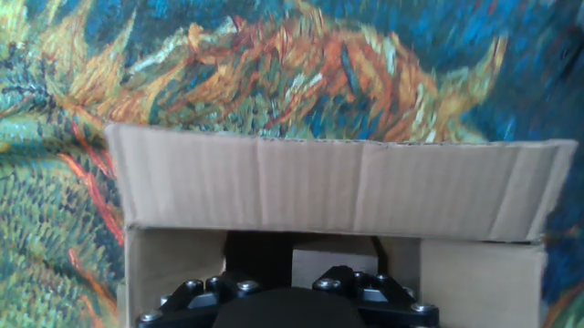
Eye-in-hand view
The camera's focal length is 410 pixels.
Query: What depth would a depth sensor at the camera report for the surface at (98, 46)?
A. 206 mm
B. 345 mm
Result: B. 345 mm
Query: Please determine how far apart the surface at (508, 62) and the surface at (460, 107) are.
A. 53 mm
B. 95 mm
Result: A. 53 mm
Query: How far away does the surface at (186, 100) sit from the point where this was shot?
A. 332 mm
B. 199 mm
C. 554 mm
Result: A. 332 mm
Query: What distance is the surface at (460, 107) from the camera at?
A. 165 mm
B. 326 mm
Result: B. 326 mm
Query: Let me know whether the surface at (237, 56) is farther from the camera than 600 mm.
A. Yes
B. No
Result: B. No
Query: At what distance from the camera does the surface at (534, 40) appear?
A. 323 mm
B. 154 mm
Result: A. 323 mm
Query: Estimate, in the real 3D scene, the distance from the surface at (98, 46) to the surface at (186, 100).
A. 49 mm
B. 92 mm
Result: B. 92 mm
